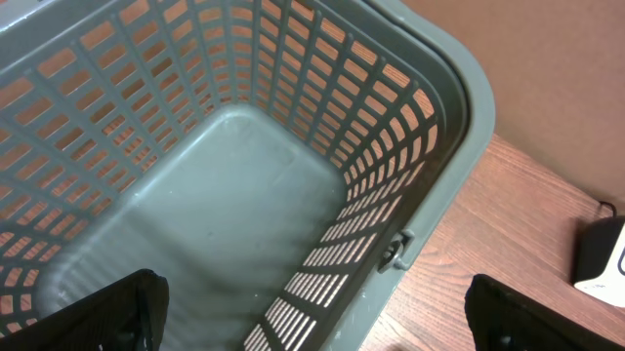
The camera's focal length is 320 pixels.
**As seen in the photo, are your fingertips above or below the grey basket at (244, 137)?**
below

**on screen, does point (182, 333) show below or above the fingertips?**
below

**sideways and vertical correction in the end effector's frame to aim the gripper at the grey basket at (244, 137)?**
10 centimeters to the left, 8 centimeters down

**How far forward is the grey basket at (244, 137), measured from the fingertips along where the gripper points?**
37 centimeters

